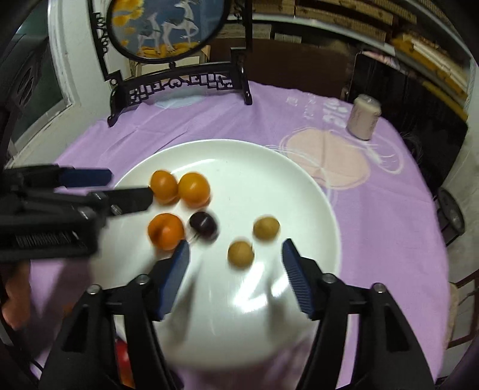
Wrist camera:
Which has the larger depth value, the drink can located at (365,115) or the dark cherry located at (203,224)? The drink can is farther.
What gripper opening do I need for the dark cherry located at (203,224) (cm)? Roughly 2.1 cm.
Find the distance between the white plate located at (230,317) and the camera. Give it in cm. Depth: 13.5 cm.
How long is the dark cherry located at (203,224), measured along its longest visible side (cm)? It measures roughly 3.1 cm.
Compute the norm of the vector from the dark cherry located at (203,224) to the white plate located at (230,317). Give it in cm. Estimated: 8.9 cm.
